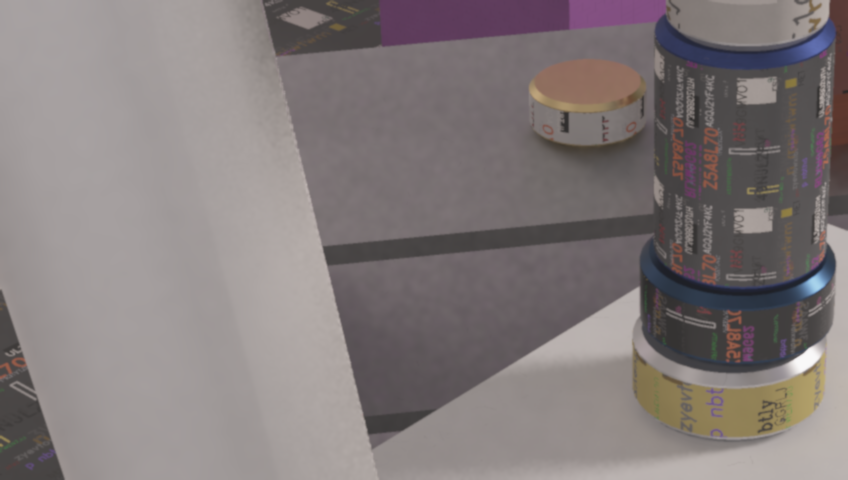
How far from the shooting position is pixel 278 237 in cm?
54.6

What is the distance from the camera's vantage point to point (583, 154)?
5.577 ft

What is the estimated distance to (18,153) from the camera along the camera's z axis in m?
0.52

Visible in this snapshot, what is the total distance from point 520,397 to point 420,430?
5.1 centimetres

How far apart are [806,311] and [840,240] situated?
18.0 cm

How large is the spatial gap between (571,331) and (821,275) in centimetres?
14.5

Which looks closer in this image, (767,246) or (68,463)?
(68,463)

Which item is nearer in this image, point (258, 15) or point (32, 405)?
point (258, 15)

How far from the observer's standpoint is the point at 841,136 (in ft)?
5.55

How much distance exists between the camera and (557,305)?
178.9 centimetres

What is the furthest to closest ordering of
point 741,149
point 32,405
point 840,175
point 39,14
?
point 32,405
point 840,175
point 741,149
point 39,14

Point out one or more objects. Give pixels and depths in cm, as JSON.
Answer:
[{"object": "can", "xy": [741, 159], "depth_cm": 96.9}]

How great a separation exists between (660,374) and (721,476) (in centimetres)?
5.2

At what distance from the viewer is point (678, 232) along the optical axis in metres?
1.00

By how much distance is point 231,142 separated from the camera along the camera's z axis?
0.53 metres

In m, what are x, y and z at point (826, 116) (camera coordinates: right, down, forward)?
(0.166, -0.051, 0.980)

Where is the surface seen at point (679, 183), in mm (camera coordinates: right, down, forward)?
(106, -23, 989)

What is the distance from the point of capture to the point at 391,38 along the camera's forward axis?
354.1 centimetres
